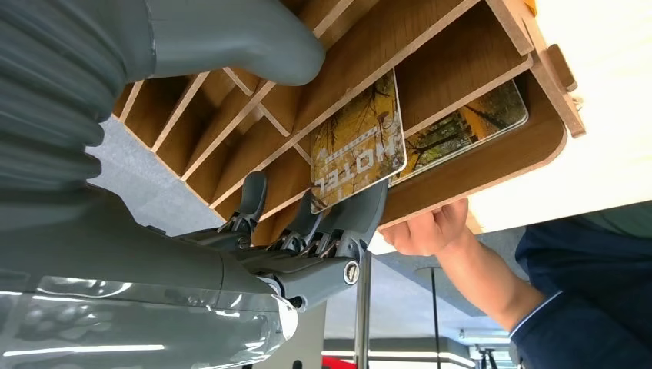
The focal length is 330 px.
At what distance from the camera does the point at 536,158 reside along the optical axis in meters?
0.13

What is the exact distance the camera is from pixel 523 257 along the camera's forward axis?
0.69m

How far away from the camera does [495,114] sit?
14.2 centimetres

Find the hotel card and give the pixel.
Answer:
[359, 143]

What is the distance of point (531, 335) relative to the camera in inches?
19.60

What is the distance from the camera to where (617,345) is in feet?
1.46
